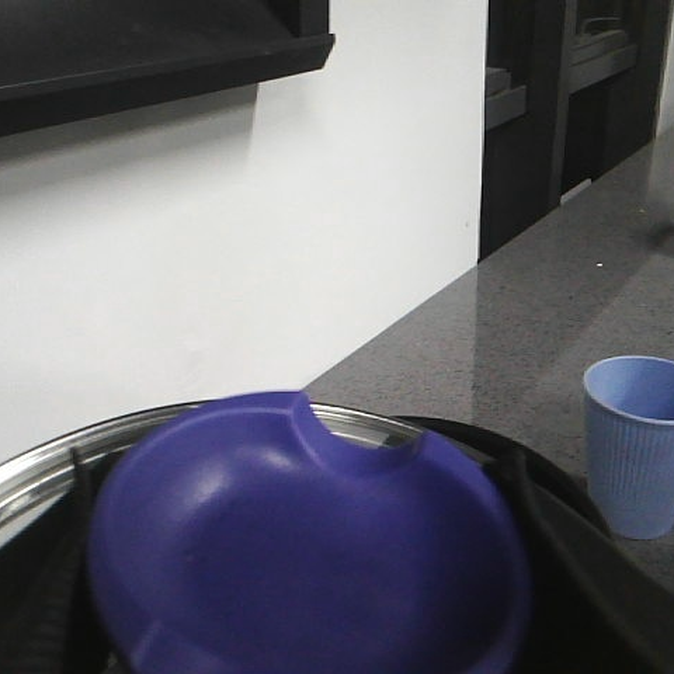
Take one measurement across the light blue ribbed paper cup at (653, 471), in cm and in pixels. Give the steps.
Physical size ≈ 12.2 cm
Opposite edges: (653, 357), (653, 537)
Size in the image = 537 − 357 = 180 px
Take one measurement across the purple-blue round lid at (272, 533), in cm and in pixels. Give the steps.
Physical size ≈ 5.2 cm
Opposite edges: (90, 533), (517, 533)
Size in the image = 517 − 90 = 427 px
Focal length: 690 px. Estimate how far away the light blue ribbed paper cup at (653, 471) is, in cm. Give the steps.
Distance from the camera = focal length × physical size / size in the image = 690 × 12.2 / 180 = 46.8 cm
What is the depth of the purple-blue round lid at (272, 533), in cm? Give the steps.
Distance from the camera = focal length × physical size / size in the image = 690 × 5.2 / 427 = 8.4 cm
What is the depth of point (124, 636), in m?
0.074
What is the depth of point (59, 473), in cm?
21.3
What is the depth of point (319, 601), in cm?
8.4
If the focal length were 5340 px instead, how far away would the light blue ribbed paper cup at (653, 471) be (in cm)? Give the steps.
Distance from the camera = focal length × physical size / size in the image = 5340 × 12.2 / 180 = 361.9 cm
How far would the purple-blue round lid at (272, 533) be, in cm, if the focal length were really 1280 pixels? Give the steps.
Distance from the camera = focal length × physical size / size in the image = 1280 × 5.2 / 427 = 15.6 cm
